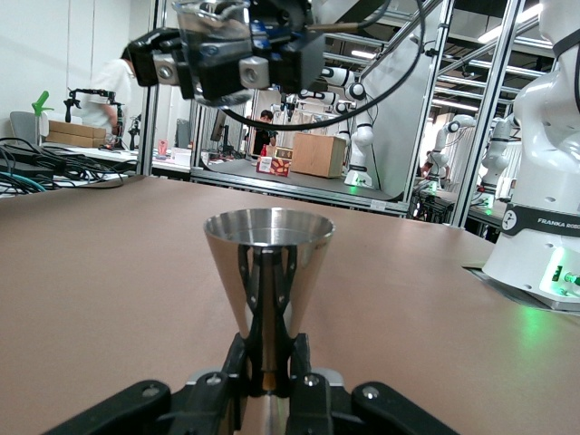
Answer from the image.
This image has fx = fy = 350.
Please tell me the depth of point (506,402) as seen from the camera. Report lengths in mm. 298 millimetres
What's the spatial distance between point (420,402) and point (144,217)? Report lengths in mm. 611 millimetres
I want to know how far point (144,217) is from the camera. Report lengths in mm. 712 millimetres
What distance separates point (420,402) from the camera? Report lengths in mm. 280 millimetres
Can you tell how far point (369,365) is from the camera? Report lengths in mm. 321 millimetres
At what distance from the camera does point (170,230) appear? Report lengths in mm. 646 millimetres
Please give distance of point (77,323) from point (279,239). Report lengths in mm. 262 millimetres
